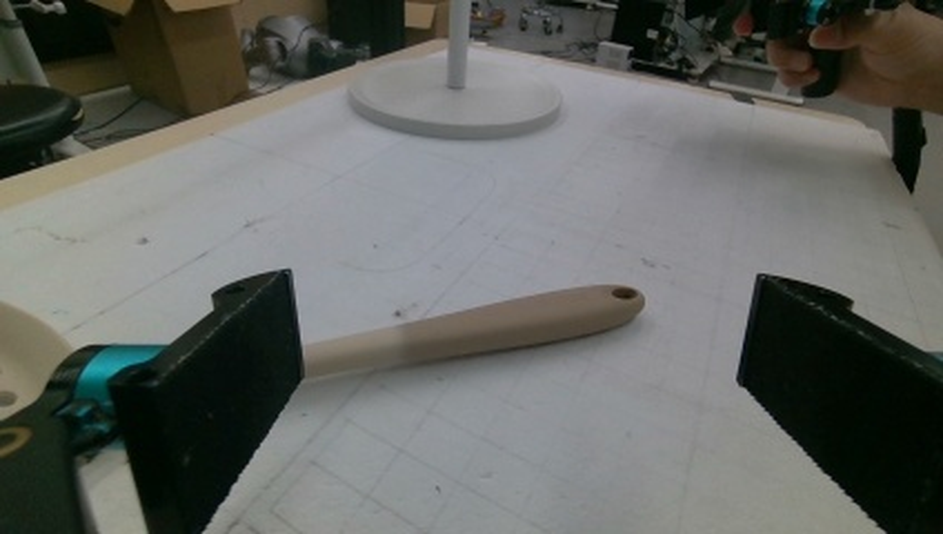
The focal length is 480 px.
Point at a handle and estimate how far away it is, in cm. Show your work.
Pixel: (490, 328)
Edge pixels: (470, 310), (477, 352)
Span in the image = √((477 - 470)² + (352 - 310)²) = 43 px
Real span ≈ 1.8 cm
Distance = focal length × real span / span in the image = 480 × 1.8 / 43 = 20.1 cm
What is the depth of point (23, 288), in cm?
22.3
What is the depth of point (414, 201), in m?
0.31
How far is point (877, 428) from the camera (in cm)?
6.7
